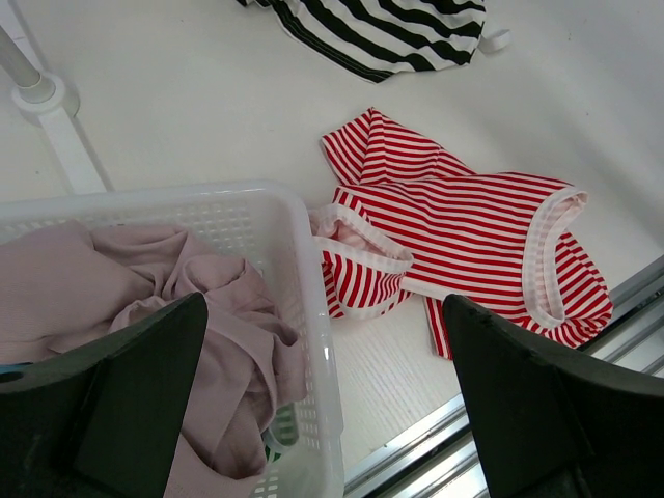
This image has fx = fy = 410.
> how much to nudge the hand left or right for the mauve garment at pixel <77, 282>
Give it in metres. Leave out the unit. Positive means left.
0.175
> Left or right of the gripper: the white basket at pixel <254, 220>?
left
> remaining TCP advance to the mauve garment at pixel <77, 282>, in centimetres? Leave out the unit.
8.0
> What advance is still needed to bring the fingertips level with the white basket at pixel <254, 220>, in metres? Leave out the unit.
0.176
